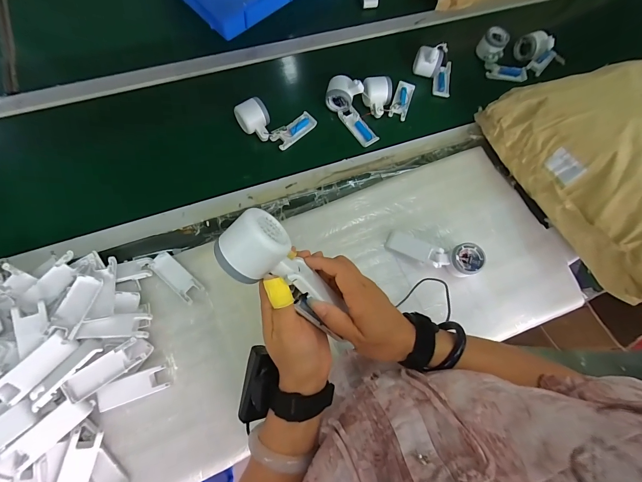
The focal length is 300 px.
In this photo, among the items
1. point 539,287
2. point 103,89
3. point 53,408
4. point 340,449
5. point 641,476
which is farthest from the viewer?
point 103,89

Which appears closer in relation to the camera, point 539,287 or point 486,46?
point 539,287

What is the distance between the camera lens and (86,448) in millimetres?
439

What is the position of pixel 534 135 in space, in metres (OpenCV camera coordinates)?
(0.393, -0.193, 0.556)

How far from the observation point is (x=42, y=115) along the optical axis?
24.74 inches

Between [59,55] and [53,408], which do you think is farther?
[59,55]

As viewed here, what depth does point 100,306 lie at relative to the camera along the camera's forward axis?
47.9 cm

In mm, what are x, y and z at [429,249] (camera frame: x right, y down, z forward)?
(203, 16, 566)

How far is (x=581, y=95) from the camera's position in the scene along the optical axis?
1.659 ft

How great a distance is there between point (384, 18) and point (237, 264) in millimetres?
820

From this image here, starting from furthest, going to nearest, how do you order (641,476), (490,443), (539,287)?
(539,287)
(490,443)
(641,476)

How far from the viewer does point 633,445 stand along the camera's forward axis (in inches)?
7.33

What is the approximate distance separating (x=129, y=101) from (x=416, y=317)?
0.76 m

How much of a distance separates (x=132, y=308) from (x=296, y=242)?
298 mm

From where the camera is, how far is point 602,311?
0.75 m

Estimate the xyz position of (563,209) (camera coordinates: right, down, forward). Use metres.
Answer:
(0.439, -0.056, 0.547)

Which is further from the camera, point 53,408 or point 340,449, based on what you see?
point 53,408

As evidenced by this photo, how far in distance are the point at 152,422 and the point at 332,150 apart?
0.59 m

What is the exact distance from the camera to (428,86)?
2.359ft

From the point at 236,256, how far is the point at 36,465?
0.46 meters

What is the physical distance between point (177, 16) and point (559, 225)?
0.96m

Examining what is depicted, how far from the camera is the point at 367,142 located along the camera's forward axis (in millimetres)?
658

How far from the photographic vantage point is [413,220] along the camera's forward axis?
0.60m
